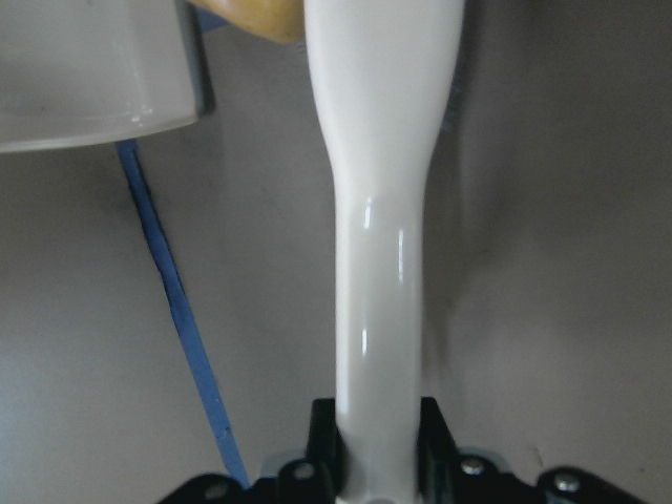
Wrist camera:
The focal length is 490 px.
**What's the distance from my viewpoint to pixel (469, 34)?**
Around 6.2 in

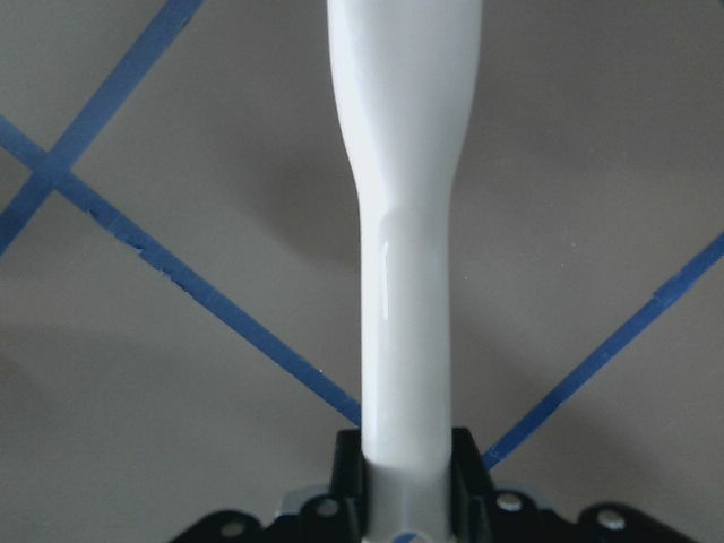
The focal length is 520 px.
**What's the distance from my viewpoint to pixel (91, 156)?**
Around 8.1 in

